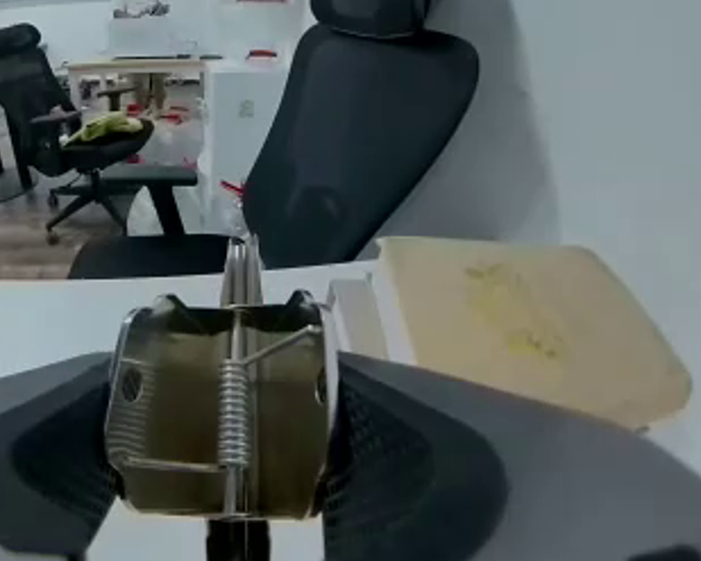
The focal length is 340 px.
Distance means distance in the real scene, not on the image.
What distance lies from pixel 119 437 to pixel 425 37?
0.511 metres

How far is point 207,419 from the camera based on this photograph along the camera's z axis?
0.087 meters

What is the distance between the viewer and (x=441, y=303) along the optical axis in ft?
0.830

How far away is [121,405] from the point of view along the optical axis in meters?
0.071

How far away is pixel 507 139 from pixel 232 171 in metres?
0.994

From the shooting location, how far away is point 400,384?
80 mm

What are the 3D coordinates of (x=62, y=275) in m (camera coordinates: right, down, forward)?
(-1.226, 0.047, 1.168)

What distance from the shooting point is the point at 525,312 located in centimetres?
26.4

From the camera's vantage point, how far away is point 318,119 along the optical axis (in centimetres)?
61.4

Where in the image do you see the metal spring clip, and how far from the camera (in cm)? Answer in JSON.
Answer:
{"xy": [225, 414], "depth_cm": 8.5}

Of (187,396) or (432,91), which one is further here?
(432,91)

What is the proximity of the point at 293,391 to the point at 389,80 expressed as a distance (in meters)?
0.494

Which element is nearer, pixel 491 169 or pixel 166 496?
pixel 166 496

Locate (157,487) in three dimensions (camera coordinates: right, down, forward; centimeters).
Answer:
(-4.3, 5.5, 7.5)

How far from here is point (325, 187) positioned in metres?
0.587

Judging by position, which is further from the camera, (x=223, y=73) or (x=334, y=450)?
(x=223, y=73)

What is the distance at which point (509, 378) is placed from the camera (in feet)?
0.715

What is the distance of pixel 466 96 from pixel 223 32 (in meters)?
1.042
